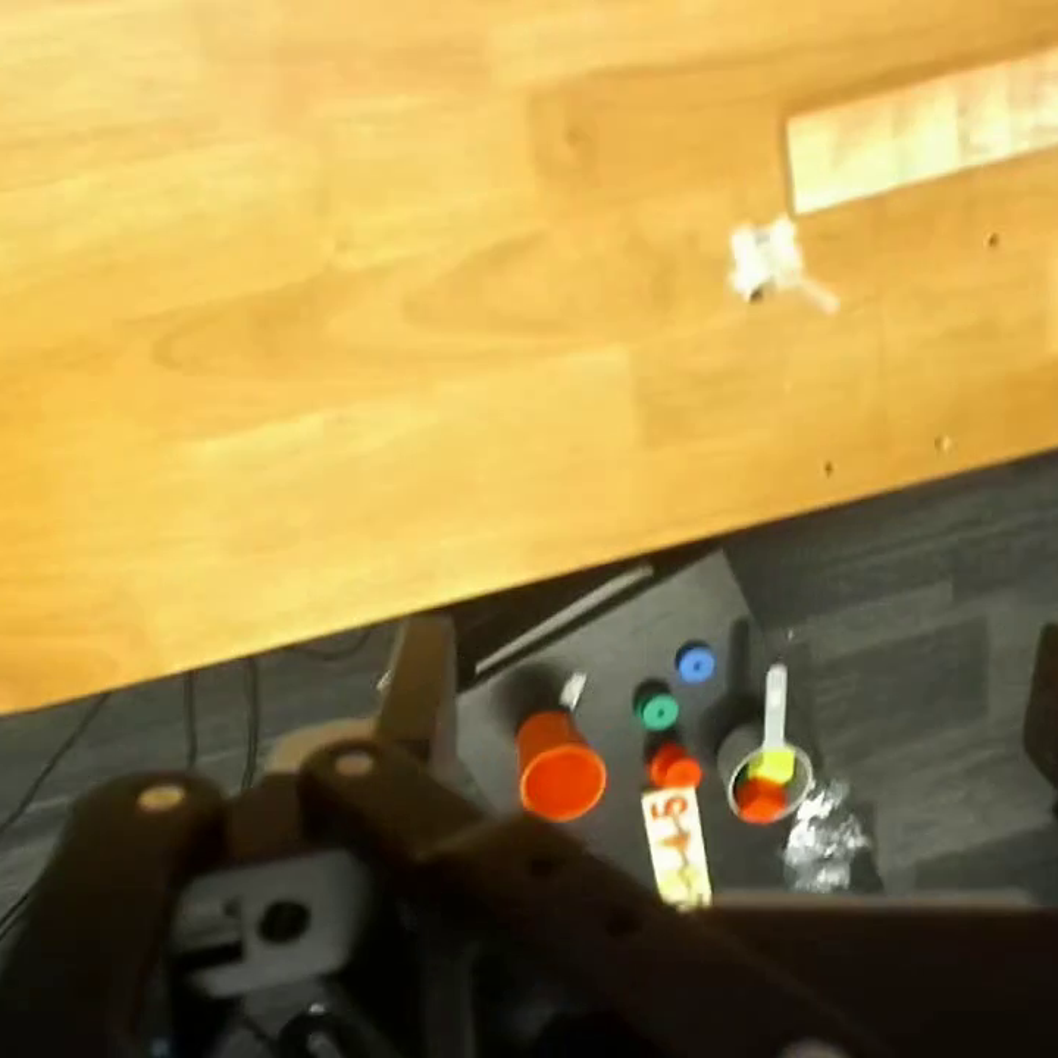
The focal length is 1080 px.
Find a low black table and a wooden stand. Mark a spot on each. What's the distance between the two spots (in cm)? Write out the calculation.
Low black table: pixel (622, 645), depth: about 101.4 cm
Wooden stand: pixel (963, 127), depth: about 64.5 cm
Offset in the image plane: about 38.9 cm
Depth offset = 101.4 - 64.5 = 36.9 cm
Total distance = sqrt(offset in the image plane^2 + depth offset^2) = sqrt(38.9^2 + 36.9^2) = 53.6 cm
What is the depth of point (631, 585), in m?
1.005
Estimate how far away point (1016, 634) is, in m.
1.673
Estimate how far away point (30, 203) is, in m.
0.566
